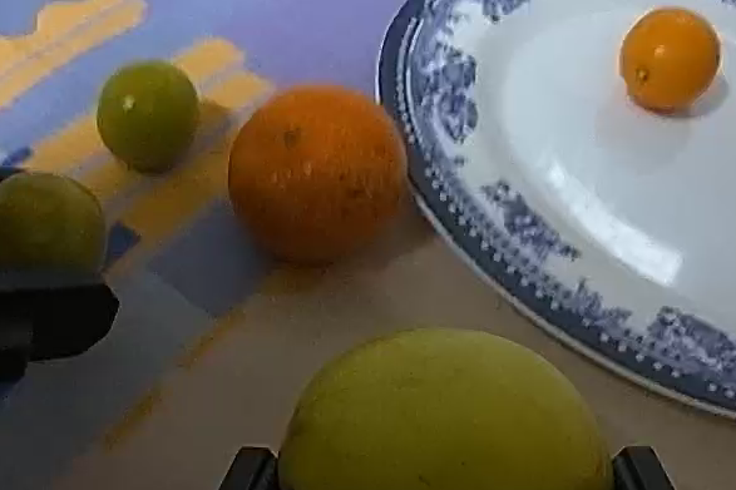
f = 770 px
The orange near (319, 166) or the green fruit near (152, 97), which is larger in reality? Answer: the orange
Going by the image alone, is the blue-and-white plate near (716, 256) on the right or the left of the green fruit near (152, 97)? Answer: right
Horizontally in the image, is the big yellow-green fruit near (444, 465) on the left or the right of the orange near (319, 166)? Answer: right
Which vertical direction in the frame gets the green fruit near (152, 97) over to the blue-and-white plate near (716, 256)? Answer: down
